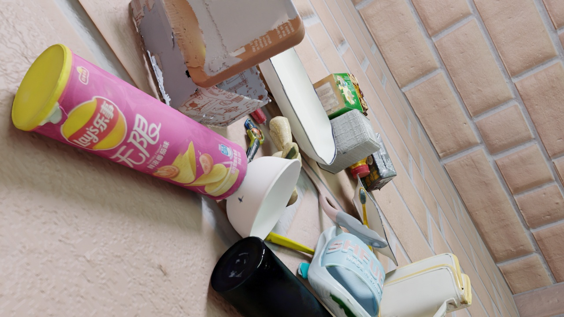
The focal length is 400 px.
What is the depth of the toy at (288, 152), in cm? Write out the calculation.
Edge pixels: (279, 116), (294, 203)
True span parallel to the image plane: about 13.3 cm
Apparent span = sqrt((294 - 279)^2 + (203 - 116)^2) = 88 px
Distance from the camera = focal length * true span / apparent span = 400 * 13.3 / 88 = 60.5 cm
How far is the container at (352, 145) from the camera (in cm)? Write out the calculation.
Edge pixels: (317, 164), (375, 133)
True span parallel to the image plane: about 13.5 cm
Apparent span = sqrt((375 - 317)^2 + (164 - 133)^2) = 66 px
Distance from the camera = focal length * true span / apparent span = 400 * 13.5 / 66 = 81.8 cm
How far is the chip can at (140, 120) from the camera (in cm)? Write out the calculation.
Edge pixels: (22, 80), (247, 161)
True span parallel to the image plane: about 22.6 cm
Apparent span = sqrt((247 - 22)^2 + (161 - 80)^2) = 239 px
Distance from the camera = focal length * true span / apparent span = 400 * 22.6 / 239 = 37.8 cm
